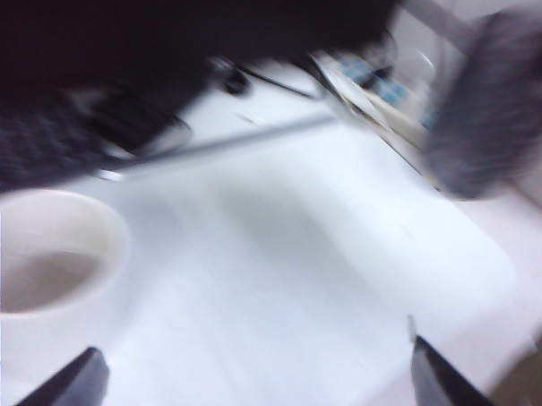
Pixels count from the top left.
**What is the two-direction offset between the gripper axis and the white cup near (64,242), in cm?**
left 14.7 cm, down 8.4 cm

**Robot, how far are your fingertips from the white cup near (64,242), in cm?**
23.1 cm

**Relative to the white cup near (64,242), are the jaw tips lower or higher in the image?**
lower

